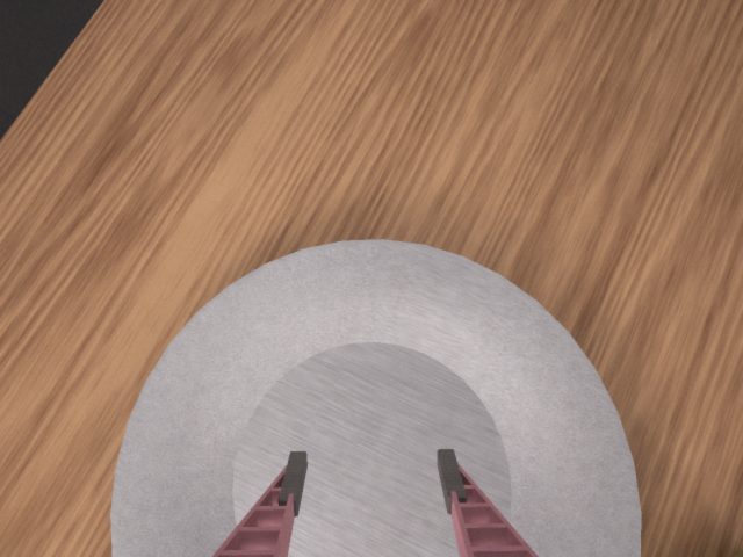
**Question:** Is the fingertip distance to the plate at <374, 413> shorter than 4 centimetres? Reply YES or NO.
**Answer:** NO

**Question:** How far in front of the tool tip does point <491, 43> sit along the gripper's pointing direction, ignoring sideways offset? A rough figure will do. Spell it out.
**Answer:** Nineteen centimetres

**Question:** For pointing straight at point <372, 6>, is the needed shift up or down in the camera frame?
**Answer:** Up

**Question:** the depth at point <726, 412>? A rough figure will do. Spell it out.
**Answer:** Twenty-four centimetres

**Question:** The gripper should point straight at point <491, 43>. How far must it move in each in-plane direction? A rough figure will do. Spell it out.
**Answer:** Eight centimetres right; seventeen centimetres up

